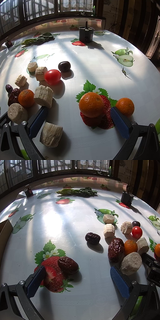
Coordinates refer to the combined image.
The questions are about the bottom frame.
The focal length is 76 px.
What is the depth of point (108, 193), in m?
0.344
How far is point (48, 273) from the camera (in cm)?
10.5
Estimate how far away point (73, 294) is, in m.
0.087
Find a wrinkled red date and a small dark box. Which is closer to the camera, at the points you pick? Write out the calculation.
Wrinkled red date: pixel (67, 265), depth ≈ 9.6 cm
Small dark box: pixel (29, 192), depth ≈ 36.4 cm
Comparison: 9.6 < 36.4
Closer: wrinkled red date
